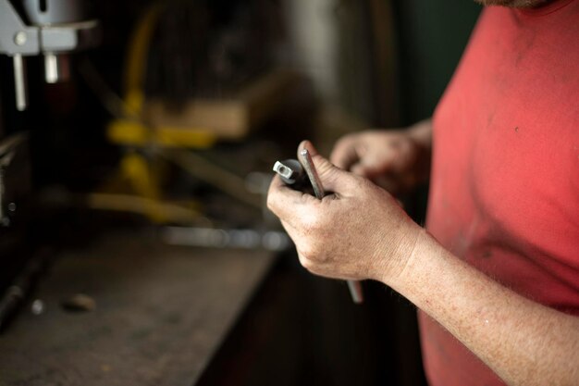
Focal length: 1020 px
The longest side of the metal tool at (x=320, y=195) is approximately 0.18 metres.
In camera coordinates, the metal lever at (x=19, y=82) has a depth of 1.34 metres.
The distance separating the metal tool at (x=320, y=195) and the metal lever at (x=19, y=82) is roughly 0.45 metres.
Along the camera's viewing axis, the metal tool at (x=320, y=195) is 1.16 metres out.
